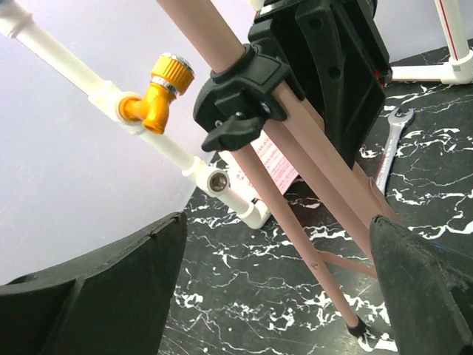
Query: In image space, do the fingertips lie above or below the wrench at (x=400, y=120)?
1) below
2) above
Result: 1) below
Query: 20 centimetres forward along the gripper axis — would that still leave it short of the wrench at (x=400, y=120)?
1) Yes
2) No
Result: 1) Yes
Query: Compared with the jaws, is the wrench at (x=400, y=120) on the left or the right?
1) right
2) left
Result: 1) right
